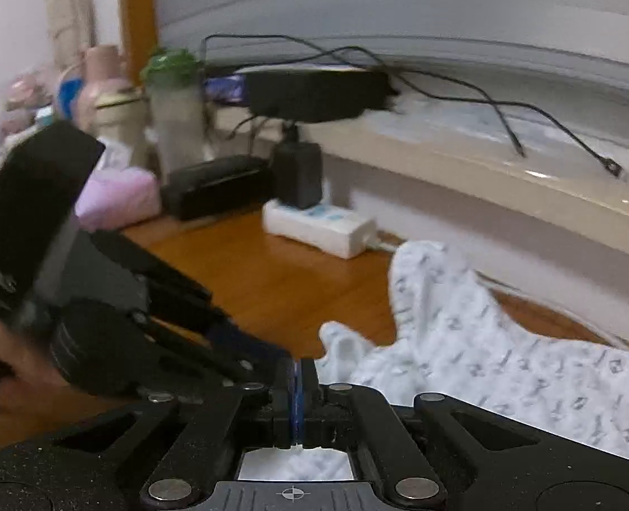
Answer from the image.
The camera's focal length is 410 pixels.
distance from camera to pixel x=477, y=194	324 mm
pixel x=328, y=245 distance from lens	430 mm
pixel x=286, y=191 camera depth	463 mm
